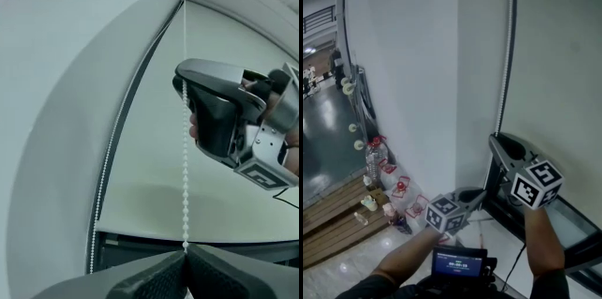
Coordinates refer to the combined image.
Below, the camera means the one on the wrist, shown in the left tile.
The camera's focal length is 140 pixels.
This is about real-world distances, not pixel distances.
Measured point to point, pixel (233,59) and pixel (99,274) are 0.753 m apart.
Pixel (228,120) lies at roughly 0.151 m from the camera.
Pixel (136,226) is at a depth of 0.266 m.
From the lens, pixel (233,59) is about 0.514 m away.
Along the camera's viewing axis, pixel (99,274) is 0.056 m out.
In this image, the depth of pixel (262,194) is roughly 0.289 m.
In the comparison between pixel (136,150) and pixel (110,99), the closer to the camera is pixel (136,150).
